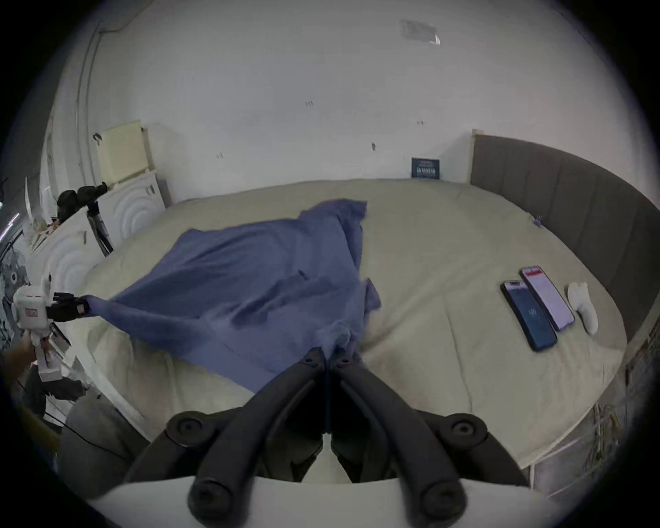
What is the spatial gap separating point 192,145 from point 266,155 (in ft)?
2.00

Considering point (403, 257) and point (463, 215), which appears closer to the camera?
point (403, 257)

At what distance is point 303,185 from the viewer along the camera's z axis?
0.98 metres

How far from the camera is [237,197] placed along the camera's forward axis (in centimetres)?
94.0

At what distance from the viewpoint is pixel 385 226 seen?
47.7 centimetres

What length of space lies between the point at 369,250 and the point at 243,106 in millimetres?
1178

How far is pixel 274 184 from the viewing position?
3.683ft

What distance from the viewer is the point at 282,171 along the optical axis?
3.521 ft

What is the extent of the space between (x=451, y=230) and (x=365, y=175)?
0.75 metres

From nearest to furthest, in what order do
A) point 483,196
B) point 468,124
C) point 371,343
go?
point 371,343
point 483,196
point 468,124

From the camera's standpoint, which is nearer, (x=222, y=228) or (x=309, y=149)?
(x=222, y=228)

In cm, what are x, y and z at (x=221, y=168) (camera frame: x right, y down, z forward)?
(-72.9, -64.3, 108.0)

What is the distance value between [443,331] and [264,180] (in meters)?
1.22

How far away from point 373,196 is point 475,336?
0.60 m

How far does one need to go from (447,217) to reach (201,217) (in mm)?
947

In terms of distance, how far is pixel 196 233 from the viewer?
1.749 feet

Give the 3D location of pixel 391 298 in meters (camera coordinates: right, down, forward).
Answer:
(0.093, 0.051, 0.284)

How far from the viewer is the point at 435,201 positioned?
0.60 m

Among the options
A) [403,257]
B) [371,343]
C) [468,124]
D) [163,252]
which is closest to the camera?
[371,343]

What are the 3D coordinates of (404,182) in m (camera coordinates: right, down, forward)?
(0.370, -0.407, 0.870)

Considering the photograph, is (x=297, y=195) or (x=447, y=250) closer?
(x=447, y=250)

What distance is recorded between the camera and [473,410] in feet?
0.44

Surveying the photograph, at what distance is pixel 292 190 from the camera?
907mm
